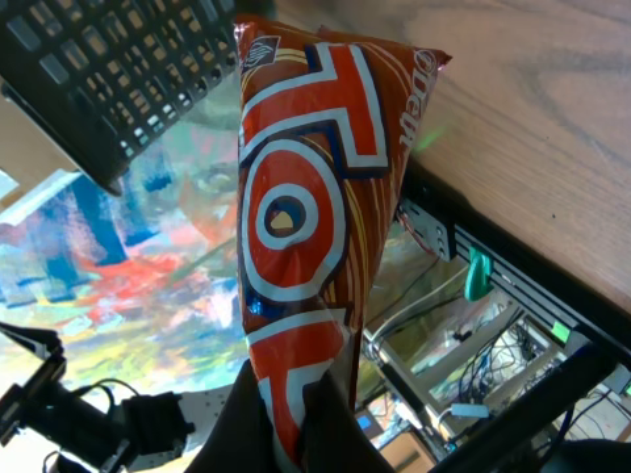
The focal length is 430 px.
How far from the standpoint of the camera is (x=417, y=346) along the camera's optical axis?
215.8 centimetres

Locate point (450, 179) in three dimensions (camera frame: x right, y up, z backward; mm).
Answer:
(122, 53, -404)

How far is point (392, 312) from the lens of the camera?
5.362ft

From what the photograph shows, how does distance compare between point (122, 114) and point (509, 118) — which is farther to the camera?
point (122, 114)

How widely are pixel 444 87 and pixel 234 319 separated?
1.26 m

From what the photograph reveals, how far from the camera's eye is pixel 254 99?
80 millimetres

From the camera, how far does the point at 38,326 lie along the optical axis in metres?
1.01

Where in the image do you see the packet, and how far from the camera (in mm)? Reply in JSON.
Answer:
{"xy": [312, 172], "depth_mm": 76}

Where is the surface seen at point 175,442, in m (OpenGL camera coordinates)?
(-0.169, -0.249, -0.500)

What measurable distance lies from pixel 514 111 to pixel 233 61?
323 mm

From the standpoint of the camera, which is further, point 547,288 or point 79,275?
point 79,275

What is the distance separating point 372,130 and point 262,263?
32 mm

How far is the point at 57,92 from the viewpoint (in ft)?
1.21

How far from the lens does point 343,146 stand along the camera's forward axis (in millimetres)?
78

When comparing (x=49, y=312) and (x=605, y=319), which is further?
(x=49, y=312)

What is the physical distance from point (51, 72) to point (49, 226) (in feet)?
2.06

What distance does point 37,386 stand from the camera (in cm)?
44.5

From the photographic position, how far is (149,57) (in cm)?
41.5
